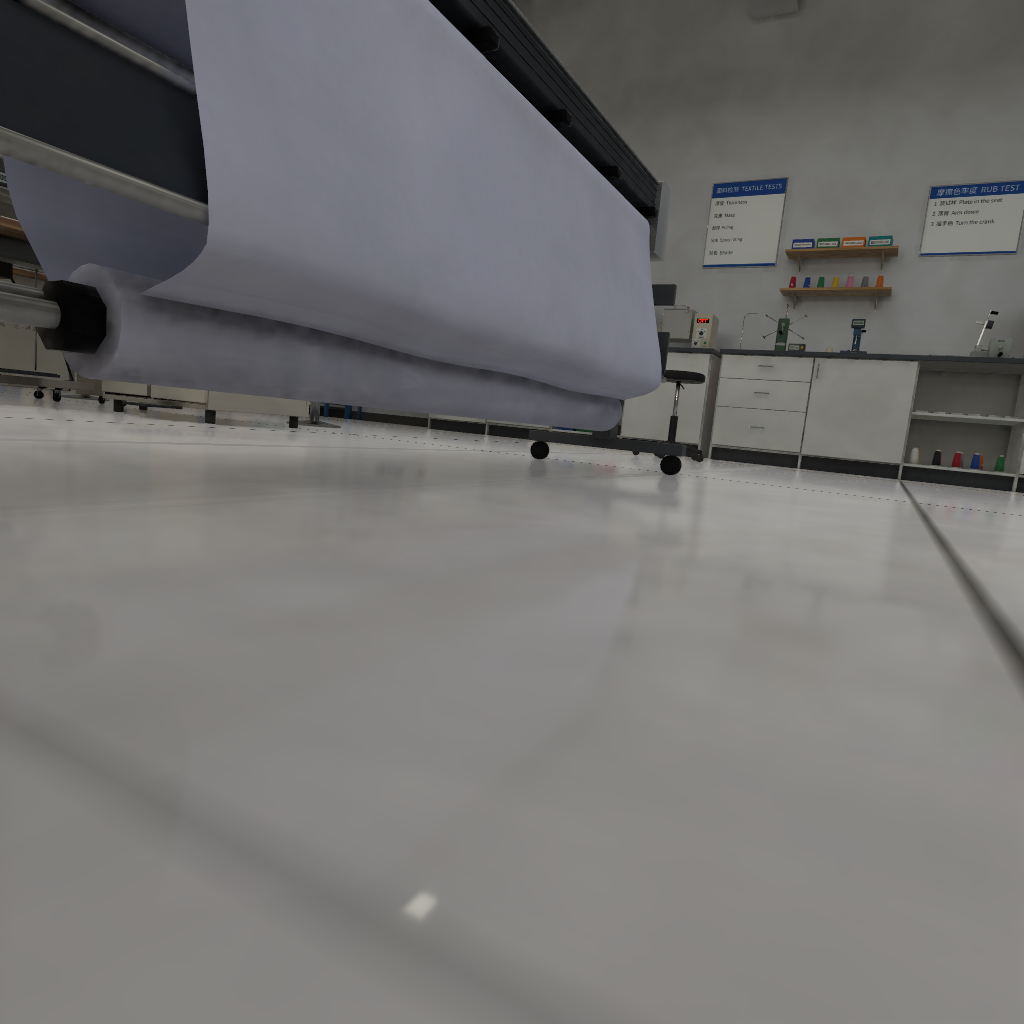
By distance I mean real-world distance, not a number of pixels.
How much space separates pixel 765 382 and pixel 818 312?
3.214 feet

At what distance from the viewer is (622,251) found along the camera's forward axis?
6.639 ft

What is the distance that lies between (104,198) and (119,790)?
3.809ft

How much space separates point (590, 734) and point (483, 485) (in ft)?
3.498

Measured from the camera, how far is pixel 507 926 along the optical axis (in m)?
0.170

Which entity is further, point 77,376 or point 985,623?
point 77,376

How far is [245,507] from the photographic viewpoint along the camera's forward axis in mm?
783

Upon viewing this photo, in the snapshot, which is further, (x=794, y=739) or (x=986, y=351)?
(x=986, y=351)

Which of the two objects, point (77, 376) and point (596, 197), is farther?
point (77, 376)

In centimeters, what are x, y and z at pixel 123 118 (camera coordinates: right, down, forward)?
(-40.4, -40.9, 70.6)

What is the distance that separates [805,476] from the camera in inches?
142.08

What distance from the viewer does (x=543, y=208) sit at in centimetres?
155.2

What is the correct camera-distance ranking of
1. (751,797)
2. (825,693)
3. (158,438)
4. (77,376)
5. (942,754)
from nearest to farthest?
(751,797)
(942,754)
(825,693)
(158,438)
(77,376)

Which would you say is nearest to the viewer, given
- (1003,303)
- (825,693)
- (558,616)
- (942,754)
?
(942,754)

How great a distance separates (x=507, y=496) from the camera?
3.857 feet

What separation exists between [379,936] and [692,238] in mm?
6588

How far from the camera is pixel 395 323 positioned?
3.669ft

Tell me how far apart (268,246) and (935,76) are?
20.455ft

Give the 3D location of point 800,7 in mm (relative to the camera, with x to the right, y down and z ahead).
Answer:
(2333, -4081, 5495)

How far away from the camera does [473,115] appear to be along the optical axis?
1.296m

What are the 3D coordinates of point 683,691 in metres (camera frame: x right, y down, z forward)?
(0.086, 0.090, 0.341)

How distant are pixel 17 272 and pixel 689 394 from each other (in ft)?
15.280

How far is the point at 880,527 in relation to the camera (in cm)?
126.8
